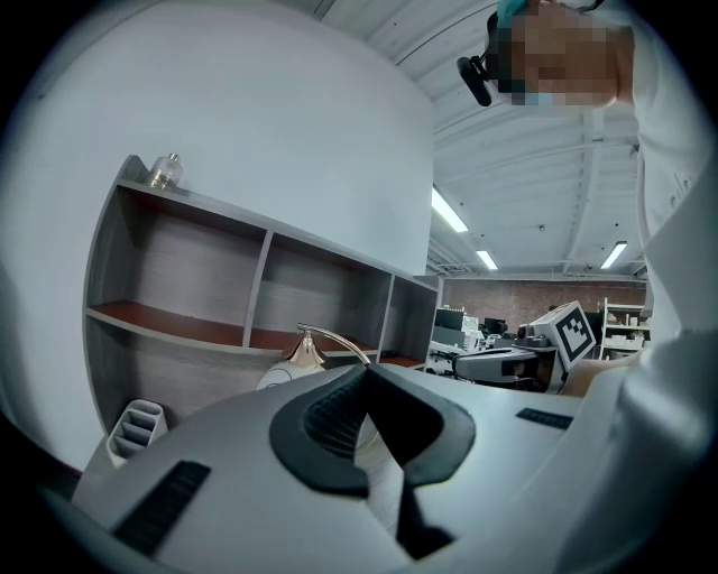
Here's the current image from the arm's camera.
Input: What's the camera depth reading for the spot at pixel (209, 306)? (Unit: cm)
Output: 30.8 centimetres
Input: Would you say the spot at pixel (272, 232) sits under 64 centimetres away from the camera? Return a boolean.
Output: True
Input: Out of the spot at pixel (273, 209) and the spot at pixel (476, 276), which is closer in?
Output: The spot at pixel (273, 209)
Input: How far is the spot at pixel (272, 232) located from the spot at pixel (476, 276)? (Unit: cm)
Output: 518.5 centimetres
Input: Which is farther away in this picture, the spot at pixel (498, 264) or the spot at pixel (328, 255)?
Output: The spot at pixel (498, 264)
Input: Give the 3D distance separating the spot at pixel (273, 209) and the spot at pixel (328, 255). (Unit: cm)
Output: 19.8 centimetres
